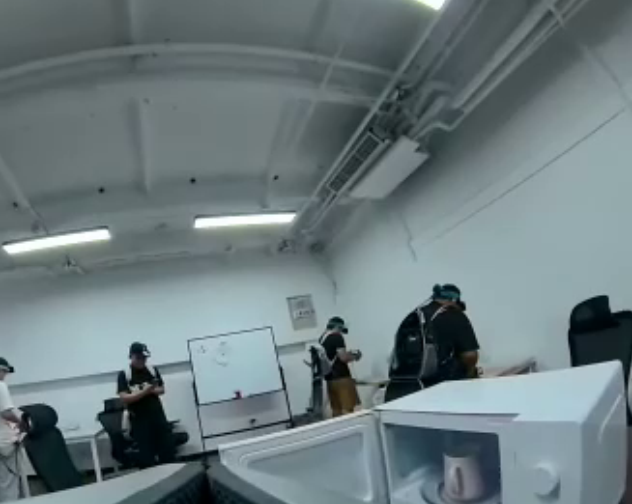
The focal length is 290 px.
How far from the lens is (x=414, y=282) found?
3.781 metres

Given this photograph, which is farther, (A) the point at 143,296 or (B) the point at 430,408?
(A) the point at 143,296

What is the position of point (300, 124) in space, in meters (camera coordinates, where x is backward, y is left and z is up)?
(-2.838, 0.100, 1.201)

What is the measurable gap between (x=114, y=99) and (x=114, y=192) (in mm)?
1264

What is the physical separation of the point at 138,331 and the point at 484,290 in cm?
425.9

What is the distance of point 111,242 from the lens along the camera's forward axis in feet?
11.301

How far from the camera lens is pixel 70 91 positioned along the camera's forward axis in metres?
1.656

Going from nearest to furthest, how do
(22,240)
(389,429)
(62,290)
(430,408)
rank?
(430,408)
(389,429)
(22,240)
(62,290)

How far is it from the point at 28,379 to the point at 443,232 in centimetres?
566.8

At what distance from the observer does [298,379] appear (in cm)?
424.9

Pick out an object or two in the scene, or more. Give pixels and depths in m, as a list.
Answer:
- pale cup (462, 477): 0.468 m

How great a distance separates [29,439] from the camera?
0.704 m

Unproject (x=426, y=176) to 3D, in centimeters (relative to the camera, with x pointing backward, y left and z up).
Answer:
(-362.6, -128.9, 88.6)

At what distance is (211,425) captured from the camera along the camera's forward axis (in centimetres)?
338.6

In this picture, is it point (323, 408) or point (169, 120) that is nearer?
point (169, 120)

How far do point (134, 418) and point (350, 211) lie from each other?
4129 millimetres

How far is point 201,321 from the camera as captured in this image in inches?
156.78

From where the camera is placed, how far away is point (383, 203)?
425.2 centimetres
